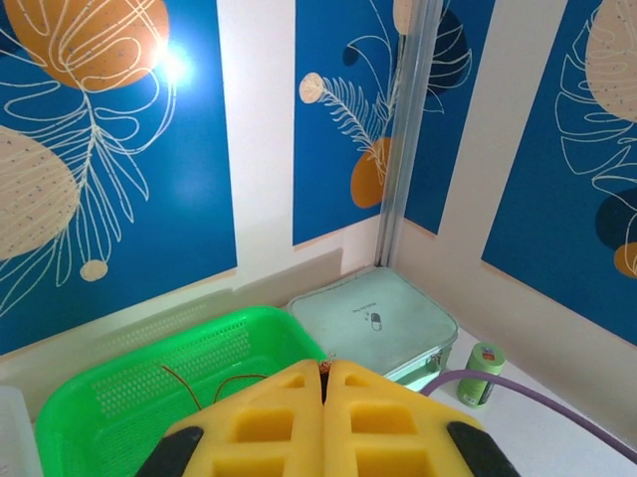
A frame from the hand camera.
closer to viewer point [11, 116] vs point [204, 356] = point [11, 116]
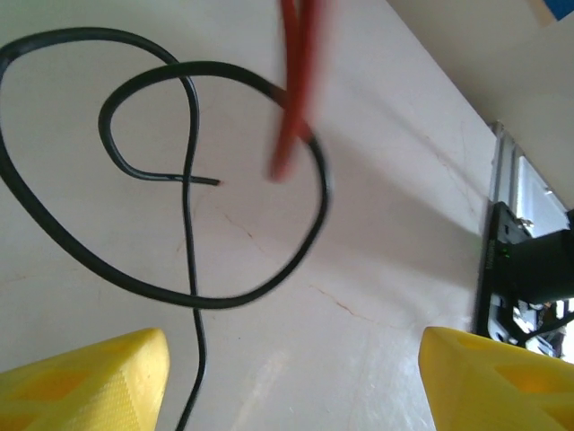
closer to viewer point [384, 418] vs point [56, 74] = point [56, 74]
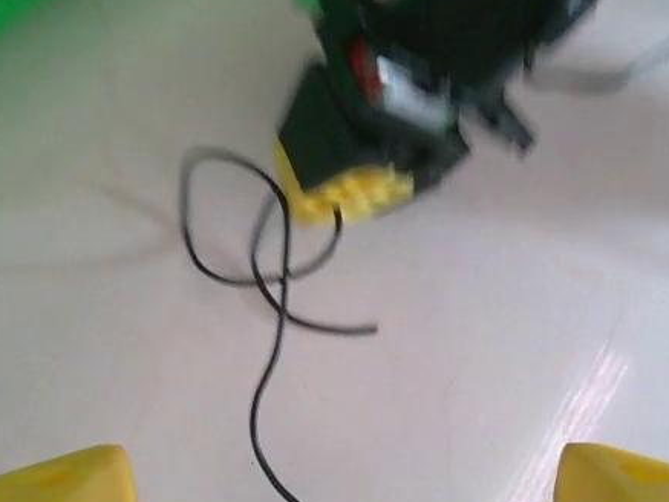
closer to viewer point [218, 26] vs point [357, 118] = point [357, 118]
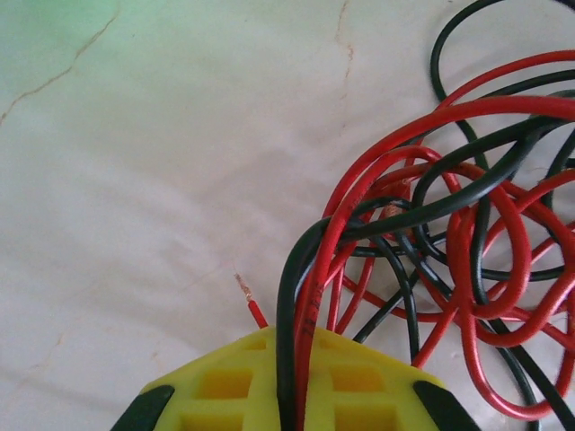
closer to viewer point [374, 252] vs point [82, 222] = point [374, 252]
